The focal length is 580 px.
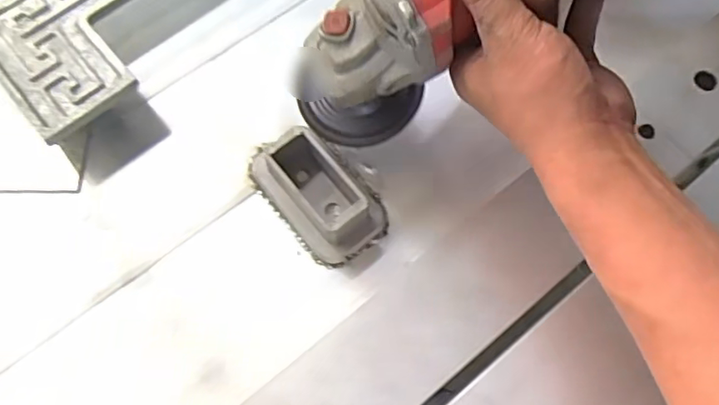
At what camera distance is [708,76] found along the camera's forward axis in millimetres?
426

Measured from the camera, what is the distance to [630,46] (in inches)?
17.77

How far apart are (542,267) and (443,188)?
0.086 m

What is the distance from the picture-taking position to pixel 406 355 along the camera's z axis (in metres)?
0.359

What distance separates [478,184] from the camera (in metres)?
0.400

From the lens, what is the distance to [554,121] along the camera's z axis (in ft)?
0.960

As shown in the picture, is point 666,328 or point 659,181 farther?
point 659,181

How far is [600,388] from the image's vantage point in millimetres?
343

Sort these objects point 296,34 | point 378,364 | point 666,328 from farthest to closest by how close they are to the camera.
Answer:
point 296,34, point 378,364, point 666,328

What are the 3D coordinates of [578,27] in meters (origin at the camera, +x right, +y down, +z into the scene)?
(0.136, -0.108, 0.357)

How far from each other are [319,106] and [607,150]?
0.195 meters

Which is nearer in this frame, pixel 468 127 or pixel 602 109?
pixel 602 109

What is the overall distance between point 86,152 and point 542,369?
1.152 feet

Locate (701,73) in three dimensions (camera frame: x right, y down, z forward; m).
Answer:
(0.254, -0.095, 0.427)

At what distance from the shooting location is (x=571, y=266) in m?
0.372

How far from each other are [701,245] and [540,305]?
0.119 meters

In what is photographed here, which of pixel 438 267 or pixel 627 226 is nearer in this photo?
pixel 627 226

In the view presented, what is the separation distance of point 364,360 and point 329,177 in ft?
0.427

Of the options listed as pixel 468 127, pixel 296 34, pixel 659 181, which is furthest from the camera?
pixel 296 34

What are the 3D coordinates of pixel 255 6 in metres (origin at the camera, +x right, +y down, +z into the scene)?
(-0.084, -0.158, 0.465)

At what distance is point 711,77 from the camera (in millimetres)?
425

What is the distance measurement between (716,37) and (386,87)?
279mm

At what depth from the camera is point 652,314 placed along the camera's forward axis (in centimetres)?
25.7
